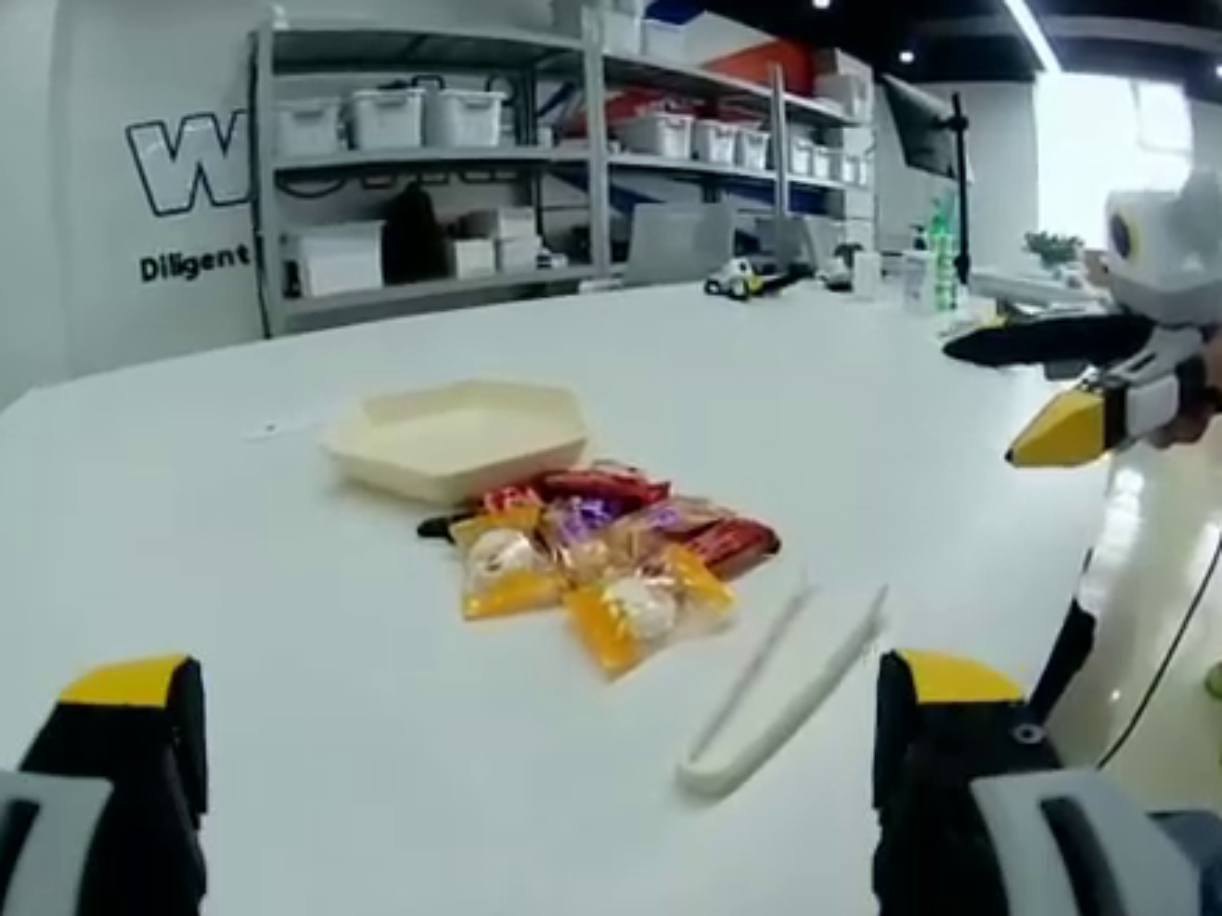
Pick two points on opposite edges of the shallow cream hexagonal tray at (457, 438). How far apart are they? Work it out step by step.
Physical size ≈ 19.6 cm
Opposite edges: (335, 464), (585, 423)
Size in the image = √((585 - 335)² + (464 - 423)²) = 253 px
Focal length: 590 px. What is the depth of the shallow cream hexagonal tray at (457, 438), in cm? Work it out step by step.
Depth = focal length × physical size / size in the image = 590 × 19.6 / 253 = 45.7 cm
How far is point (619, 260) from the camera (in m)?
2.969
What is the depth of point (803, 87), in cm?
399.1
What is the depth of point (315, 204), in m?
2.471
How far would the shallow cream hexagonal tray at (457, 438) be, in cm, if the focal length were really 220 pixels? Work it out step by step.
Depth = focal length × physical size / size in the image = 220 × 19.6 / 253 = 17.0 cm
